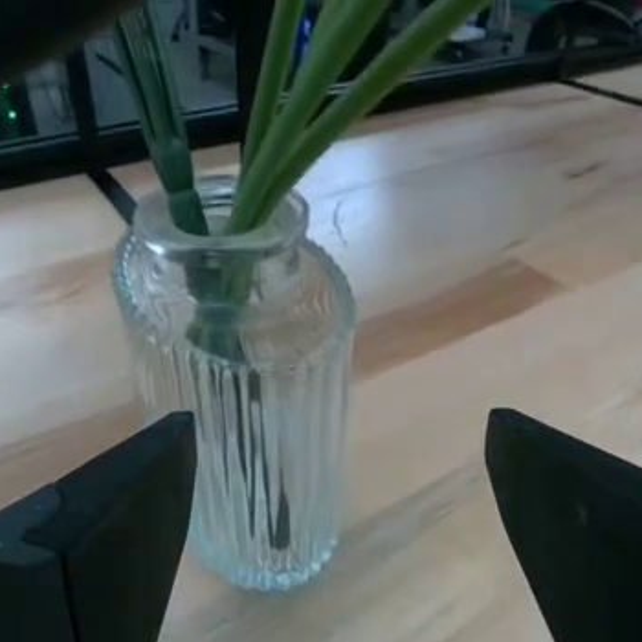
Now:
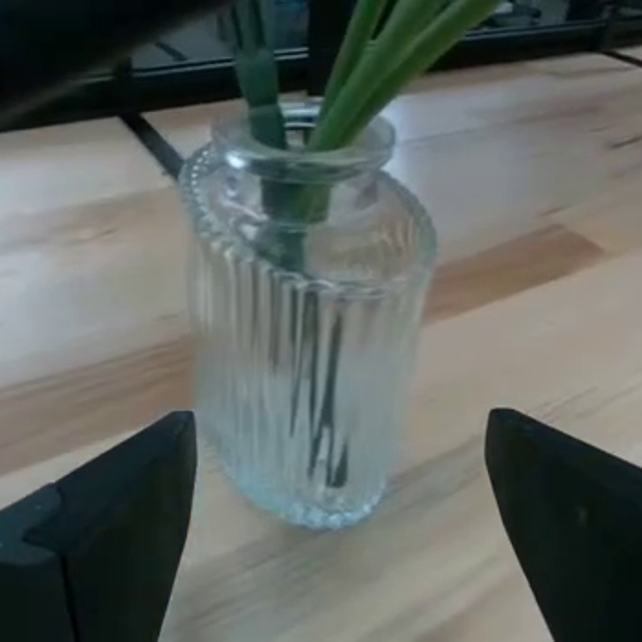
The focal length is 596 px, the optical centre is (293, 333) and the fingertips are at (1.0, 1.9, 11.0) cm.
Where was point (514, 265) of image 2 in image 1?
[471, 304]
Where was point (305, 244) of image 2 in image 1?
[230, 324]
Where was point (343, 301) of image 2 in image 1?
[269, 378]
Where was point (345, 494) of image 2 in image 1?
[291, 554]
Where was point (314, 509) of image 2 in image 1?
[262, 571]
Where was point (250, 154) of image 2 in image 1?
[169, 244]
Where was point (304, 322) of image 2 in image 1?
[233, 395]
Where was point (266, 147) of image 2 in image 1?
[185, 234]
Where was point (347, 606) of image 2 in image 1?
out of view
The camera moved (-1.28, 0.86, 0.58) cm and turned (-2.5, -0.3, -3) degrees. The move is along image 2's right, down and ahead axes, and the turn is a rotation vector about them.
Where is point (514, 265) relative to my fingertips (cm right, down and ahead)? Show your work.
In image 1: (471, 304)
Lens distortion: small
Corrected for the turn = (471, 304) rotated by (2.5, 0.3, 3) degrees = (477, 287)
Disparity in x = 477 - 514 = -37 px
Pixels from centre = 477 - 293 = 184 px
Depth = (focal length · move right - pixels from centre · move ahead) / disparity = (596 · (-1.28) - 184 · 0.58) / (-37) = (-762.88 - 106.72) / (-37) = -869.6 / (-37) = 23.5 cm
Right of the camera = (x - centre x) · depth / focal length = (514 - 293) · 23.5 / 596 = 8.7 cm
Down from the camera = (y - centre y) · depth / focal length = (265 - 333) · 23.5 / 596 = -2.7 cm
From the fingertips = (right, down, depth) - fingertips = (8.7, -2.7, 23.5) - (1.0, 1.9, 11.0) = (7.7, -4.6, 12.5) cm
Between the fingers? no
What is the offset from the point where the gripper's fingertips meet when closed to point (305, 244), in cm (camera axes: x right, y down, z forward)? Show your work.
In image 1: (230, 324)
Lens distortion: small
Corrected for the turn = (230, 324) rotated by (2.5, 0.3, 3) degrees = (234, 295)
Disparity in x = 234 - 305 = -71 px
Pixels from centre = 234 - 293 = -59 px
Depth = (focal length · move right - pixels from centre · move ahead) / disparity = (596 · (-1.28) - (-59) · 0.58) / (-71) = (-762.88 - (-34.22)) / (-71) = -728.66 / (-71) = 10.3 cm
Right of the camera = (x - centre x) · depth / focal length = (305 - 293) · 10.3 / 596 = 0.2 cm
Down from the camera = (y - centre y) · depth / focal length = (244 - 333) · 10.3 / 596 = -1.5 cm
From the fingertips = (right, down, depth) - fingertips = (0.2, -1.5, 10.3) - (1.0, 1.9, 11.0) = (-0.8, -3.4, -0.7) cm
Between the fingers? no
